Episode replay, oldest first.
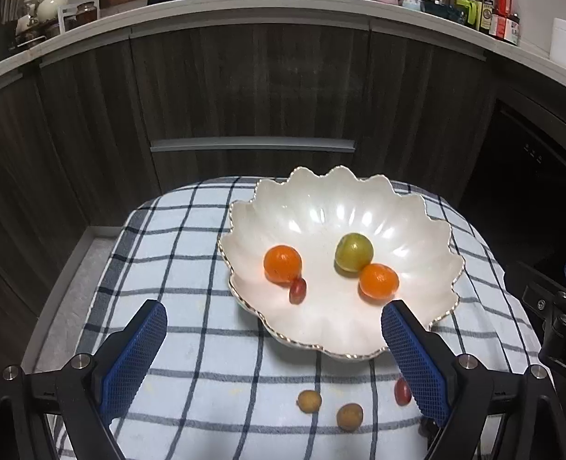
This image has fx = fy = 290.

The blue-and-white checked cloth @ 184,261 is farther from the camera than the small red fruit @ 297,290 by 1.8 inches.
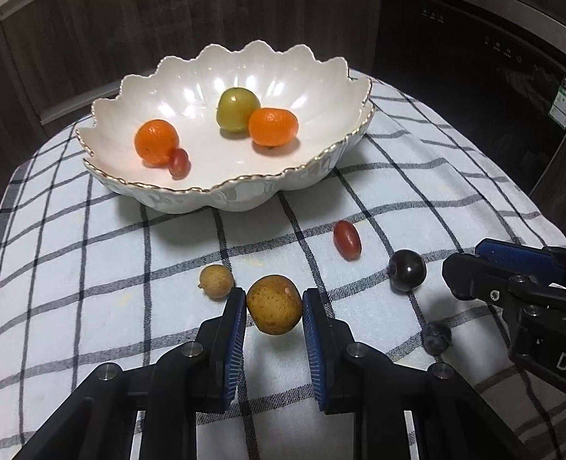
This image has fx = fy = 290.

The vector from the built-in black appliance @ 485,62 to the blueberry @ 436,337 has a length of 22.2 inches.
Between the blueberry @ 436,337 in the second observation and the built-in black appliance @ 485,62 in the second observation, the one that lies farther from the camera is the built-in black appliance.
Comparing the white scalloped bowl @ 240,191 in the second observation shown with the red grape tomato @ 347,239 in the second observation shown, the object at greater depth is the red grape tomato.
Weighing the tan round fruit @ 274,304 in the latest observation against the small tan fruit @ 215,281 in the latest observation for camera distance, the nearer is the tan round fruit.
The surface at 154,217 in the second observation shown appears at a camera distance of 8.9 inches.
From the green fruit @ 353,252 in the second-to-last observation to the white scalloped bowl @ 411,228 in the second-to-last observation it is 4.3 inches.
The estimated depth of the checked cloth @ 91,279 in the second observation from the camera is 7.3 inches.
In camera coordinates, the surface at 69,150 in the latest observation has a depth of 11.4 inches.
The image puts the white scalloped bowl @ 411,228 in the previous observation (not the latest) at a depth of 14.3 inches.
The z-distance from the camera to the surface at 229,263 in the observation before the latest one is 11.3 inches.
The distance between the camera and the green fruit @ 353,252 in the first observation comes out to 12.7 inches.
